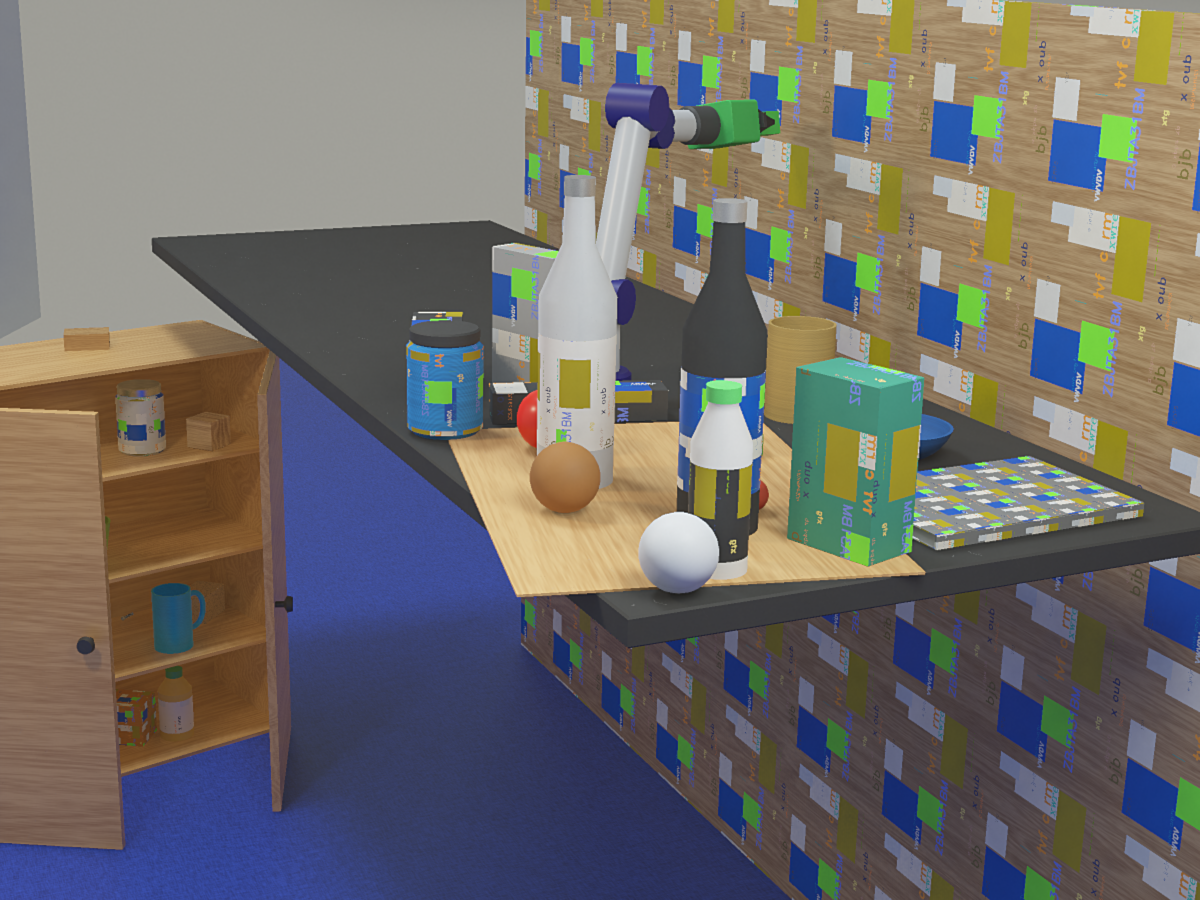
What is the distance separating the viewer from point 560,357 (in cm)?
167.3

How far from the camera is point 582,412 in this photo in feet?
5.53

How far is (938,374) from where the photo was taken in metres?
2.19

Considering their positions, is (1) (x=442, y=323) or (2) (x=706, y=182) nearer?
(1) (x=442, y=323)

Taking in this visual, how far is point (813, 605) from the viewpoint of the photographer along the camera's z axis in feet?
4.85

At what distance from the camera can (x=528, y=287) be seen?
2.01m

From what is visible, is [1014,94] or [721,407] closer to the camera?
[721,407]

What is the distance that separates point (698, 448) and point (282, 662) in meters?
1.69

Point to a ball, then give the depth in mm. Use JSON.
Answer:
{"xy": [565, 477], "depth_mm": 1605}

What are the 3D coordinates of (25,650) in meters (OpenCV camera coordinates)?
(-0.882, 0.308, 2.681)

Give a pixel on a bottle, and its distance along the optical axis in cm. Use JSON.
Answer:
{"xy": [578, 337], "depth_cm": 166.5}

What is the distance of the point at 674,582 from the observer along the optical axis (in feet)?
4.66

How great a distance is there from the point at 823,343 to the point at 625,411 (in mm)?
233

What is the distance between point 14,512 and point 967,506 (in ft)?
5.13

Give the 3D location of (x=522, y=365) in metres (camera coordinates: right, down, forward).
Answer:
(-0.091, -0.099, 2.041)

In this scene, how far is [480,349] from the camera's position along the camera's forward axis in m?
1.86

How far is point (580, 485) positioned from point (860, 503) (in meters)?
0.26

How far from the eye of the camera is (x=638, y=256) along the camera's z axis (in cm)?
292.3
